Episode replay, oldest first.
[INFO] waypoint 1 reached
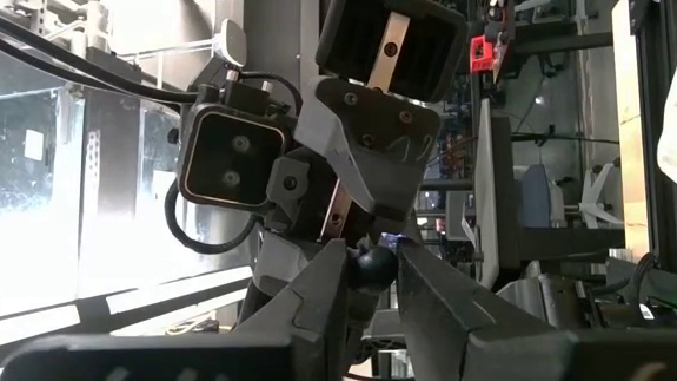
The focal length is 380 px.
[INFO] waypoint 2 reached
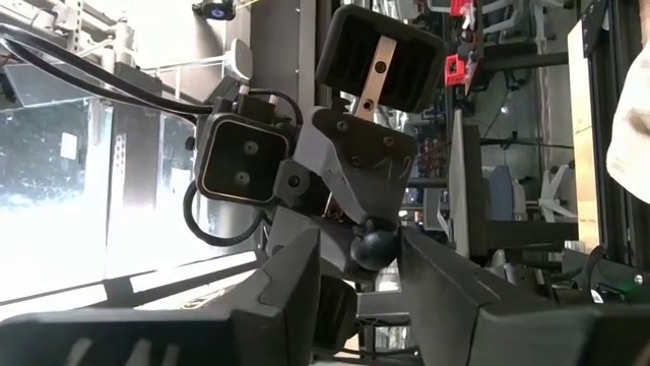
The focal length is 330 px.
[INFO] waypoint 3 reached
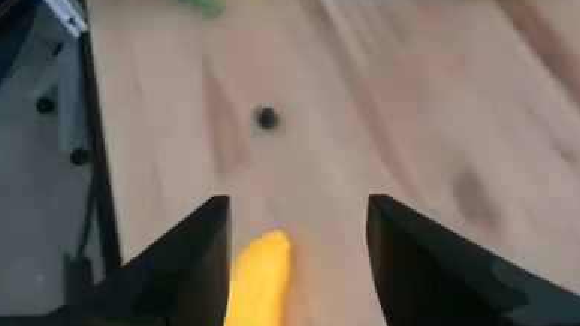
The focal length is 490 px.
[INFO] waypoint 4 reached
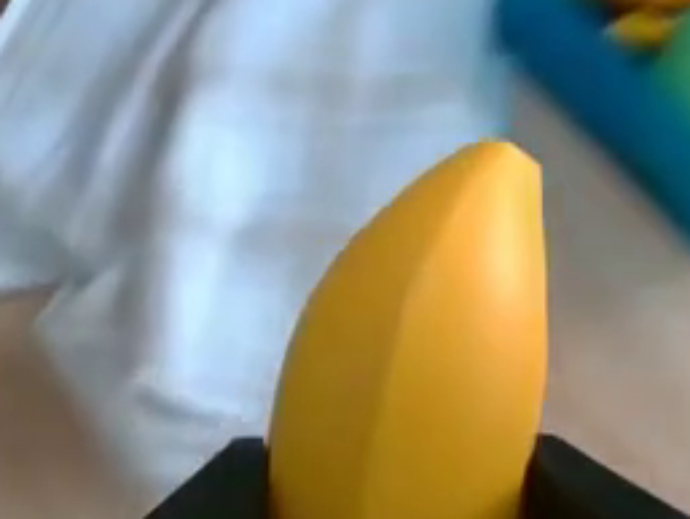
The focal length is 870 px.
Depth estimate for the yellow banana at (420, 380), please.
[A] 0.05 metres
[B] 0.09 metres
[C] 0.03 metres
B
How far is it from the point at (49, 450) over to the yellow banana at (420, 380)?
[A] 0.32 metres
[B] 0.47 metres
A
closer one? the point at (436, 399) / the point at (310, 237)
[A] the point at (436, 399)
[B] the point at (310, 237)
A
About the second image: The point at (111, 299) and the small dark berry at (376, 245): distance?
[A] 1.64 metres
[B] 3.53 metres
A
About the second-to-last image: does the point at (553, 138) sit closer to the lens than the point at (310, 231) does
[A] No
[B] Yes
B
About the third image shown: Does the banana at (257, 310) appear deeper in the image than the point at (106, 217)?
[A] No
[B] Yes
A
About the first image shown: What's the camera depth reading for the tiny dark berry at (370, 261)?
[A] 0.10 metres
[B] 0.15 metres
A
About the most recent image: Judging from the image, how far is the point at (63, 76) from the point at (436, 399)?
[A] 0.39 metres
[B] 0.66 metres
A
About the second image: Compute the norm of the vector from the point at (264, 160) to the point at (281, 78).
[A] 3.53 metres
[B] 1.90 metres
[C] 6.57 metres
A
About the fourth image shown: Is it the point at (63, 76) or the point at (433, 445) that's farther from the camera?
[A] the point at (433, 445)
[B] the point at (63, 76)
B
